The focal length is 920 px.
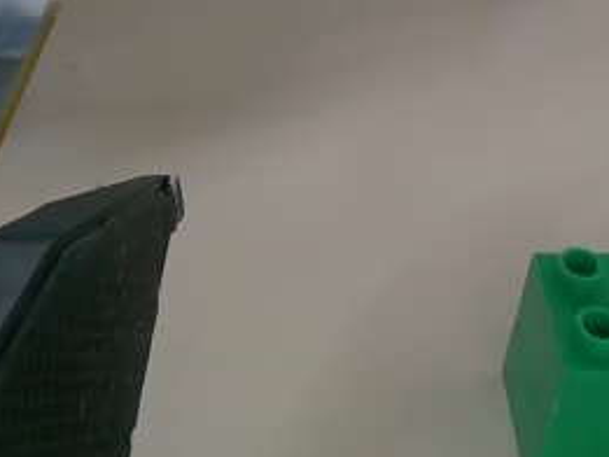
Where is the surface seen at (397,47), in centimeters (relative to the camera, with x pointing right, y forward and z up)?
(3.2, 31.4, 6.3)

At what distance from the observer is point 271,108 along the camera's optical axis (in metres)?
0.288

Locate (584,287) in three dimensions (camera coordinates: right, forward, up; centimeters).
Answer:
(5.5, 17.9, -1.2)

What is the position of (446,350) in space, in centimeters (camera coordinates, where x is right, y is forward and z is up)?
(3.3, 21.7, -2.8)

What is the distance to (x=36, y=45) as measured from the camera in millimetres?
307

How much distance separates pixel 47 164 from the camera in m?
0.267

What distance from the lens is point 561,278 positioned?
181 millimetres

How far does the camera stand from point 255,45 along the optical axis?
31.2 centimetres

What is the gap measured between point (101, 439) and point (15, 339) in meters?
0.018

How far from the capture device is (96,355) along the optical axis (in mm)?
84

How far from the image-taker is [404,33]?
1.052 ft

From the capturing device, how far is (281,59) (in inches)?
12.09

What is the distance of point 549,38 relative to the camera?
1.063 ft
